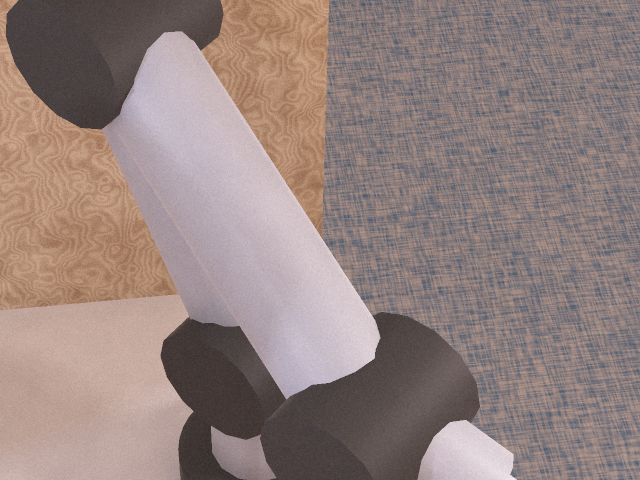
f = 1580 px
**Question:** Say whether the surface at (394, 373) is located less than 5 feet from the camera that shot this.
**Answer:** Yes

**Question:** Compare the depth of the surface at (200, 470) and the surface at (369, 114); which is closer to the camera?
**Answer:** The surface at (200, 470)

**Question:** How much farther than the surface at (243, 392) is the surface at (441, 188) from the camera? (in feet) No need to be exact. Spell it out.
**Answer:** Five feet

**Question:** Can you tell how far the surface at (608, 221) is from the camera? (in feet) No need to be exact. Spell it out.
**Answer:** Eight feet

**Question:** What distance is the surface at (404, 249) from the camera at? (in feet) No need to be exact. Spell it out.
**Answer:** Eight feet

**Question:** The surface at (200, 470) and the surface at (369, 114): distance? (in feet) No need to be exact. Spell it out.
**Answer:** Five feet

